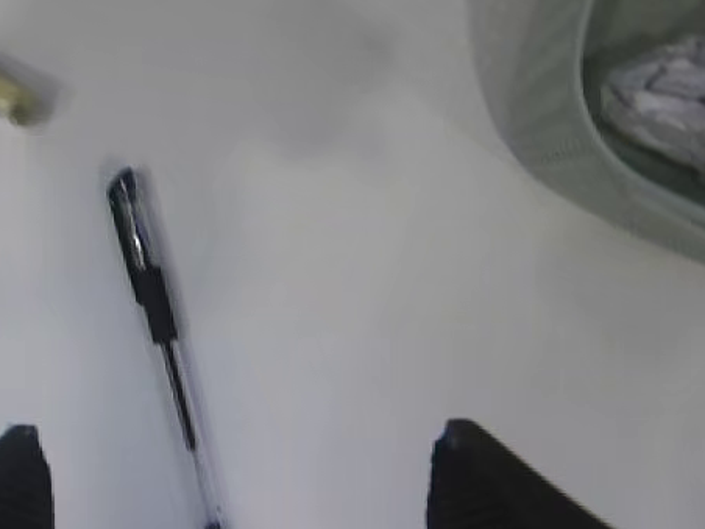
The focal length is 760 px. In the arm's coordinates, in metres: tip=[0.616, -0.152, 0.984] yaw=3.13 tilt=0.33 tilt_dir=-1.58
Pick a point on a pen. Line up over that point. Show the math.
Pen: at (145, 275)
Going straight down, the gripper lands at: (229, 302)
Offset right in the image ≈ -0.033 m
Offset up in the image ≈ 0.012 m
Image right, in the arm's axes = (cos(yaw), sin(yaw)) = (cos(3.13), sin(3.13)) = (-1.000, 0.012)
Image up, in the arm's axes = (-sin(yaw), cos(yaw)) = (-0.012, -1.000)
Move = offset right * image right + offset up * image up = -0.033 * (-1.000, 0.012) + 0.012 * (-0.012, -1.000) = (0.033, -0.012) m
New position = tip + move = (0.616, -0.152) + (0.033, -0.012) = (0.649, -0.164) m
Distance to move = sqrt(0.033^2 + (-0.012)^2) = 0.035 m
Lined up to begin with (within 0.02 m)? 0.035 >= 0.02, so no
